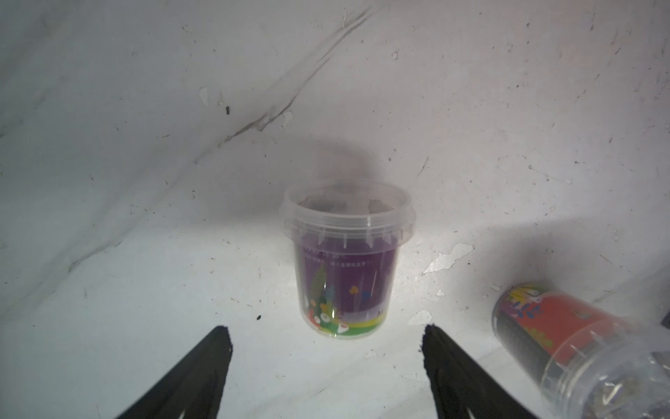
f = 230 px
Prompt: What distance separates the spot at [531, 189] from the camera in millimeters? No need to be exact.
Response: About 154 mm from the camera.

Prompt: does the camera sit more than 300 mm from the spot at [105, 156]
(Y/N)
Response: N

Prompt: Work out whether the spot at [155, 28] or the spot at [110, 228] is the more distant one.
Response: The spot at [110, 228].

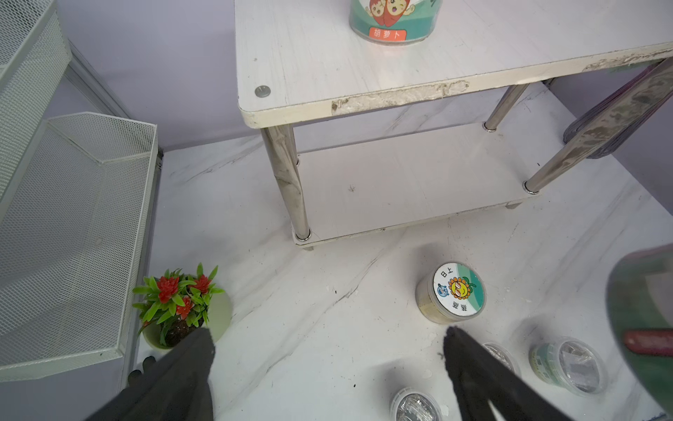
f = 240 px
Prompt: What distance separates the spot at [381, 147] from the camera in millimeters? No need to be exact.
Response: About 527 mm from the camera.

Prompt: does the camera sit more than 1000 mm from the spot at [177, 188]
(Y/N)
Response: N

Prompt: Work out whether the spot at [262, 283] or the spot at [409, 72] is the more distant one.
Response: The spot at [262, 283].

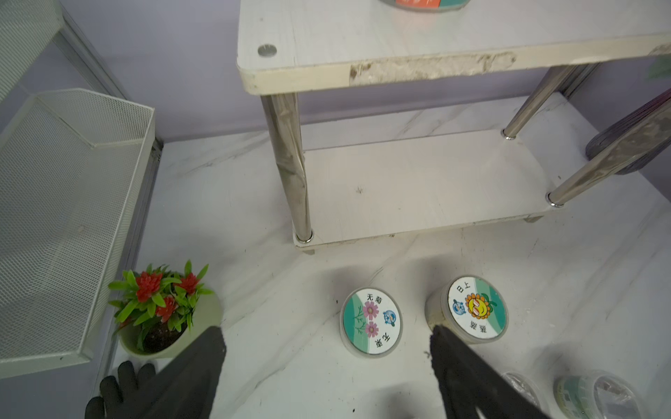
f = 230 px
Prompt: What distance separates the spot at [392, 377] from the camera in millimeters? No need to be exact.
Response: About 355 mm from the camera.

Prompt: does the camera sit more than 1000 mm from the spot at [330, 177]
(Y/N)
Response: N

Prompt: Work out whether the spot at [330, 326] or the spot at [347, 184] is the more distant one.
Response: The spot at [347, 184].

